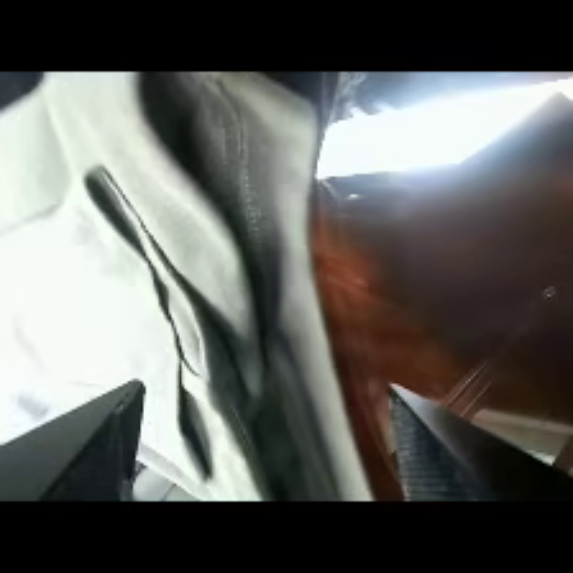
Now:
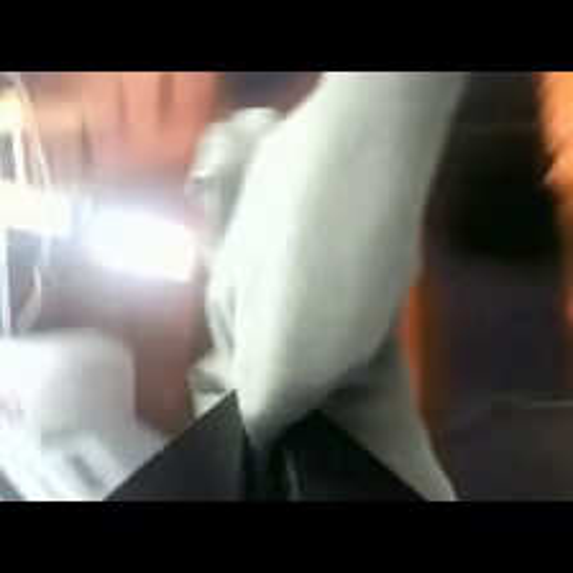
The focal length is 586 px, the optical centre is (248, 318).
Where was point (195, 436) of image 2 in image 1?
on the gripper
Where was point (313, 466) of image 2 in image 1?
on the gripper
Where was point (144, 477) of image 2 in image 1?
on the gripper
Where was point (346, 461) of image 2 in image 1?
on the gripper
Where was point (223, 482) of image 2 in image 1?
on the gripper
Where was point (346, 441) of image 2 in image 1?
on the gripper
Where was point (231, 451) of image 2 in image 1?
on the gripper
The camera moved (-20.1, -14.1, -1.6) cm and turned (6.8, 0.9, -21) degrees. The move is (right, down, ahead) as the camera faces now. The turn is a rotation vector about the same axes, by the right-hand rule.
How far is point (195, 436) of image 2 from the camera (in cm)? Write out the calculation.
Same point in image 1: it moves with the camera, so can't triangulate
Depth by eye ~ 12.5 cm
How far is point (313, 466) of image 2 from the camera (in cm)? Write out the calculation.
Same point in image 1: it moves with the camera, so can't triangulate
Depth by eye ~ 11.3 cm
